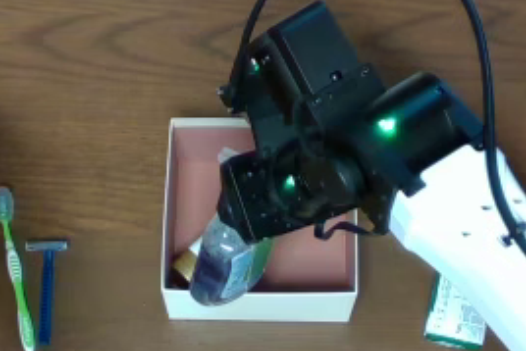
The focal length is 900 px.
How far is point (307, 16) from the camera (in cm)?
55.4
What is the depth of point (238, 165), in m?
0.661
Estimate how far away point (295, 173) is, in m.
0.624
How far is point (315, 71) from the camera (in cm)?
55.5
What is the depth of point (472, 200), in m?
0.485
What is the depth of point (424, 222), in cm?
49.3
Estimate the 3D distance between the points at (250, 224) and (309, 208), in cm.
4.6
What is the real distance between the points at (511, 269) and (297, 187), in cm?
19.8
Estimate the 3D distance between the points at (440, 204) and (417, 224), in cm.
2.0
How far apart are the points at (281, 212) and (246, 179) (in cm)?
3.7
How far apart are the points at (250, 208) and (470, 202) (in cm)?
21.1
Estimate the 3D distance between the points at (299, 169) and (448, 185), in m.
0.151
